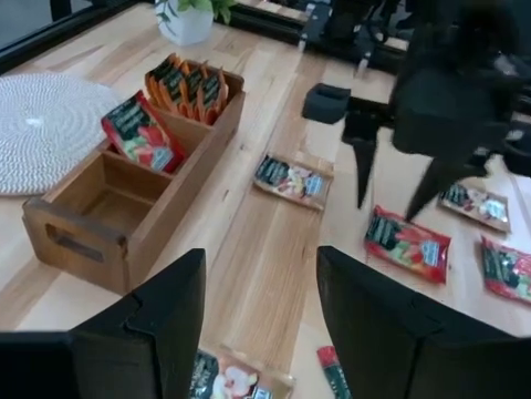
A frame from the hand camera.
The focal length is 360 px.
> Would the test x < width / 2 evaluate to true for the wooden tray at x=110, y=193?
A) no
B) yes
B
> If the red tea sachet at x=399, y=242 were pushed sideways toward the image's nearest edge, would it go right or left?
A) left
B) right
B
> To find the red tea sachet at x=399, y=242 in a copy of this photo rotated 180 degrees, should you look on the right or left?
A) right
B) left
B
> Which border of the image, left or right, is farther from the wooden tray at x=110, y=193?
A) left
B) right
B
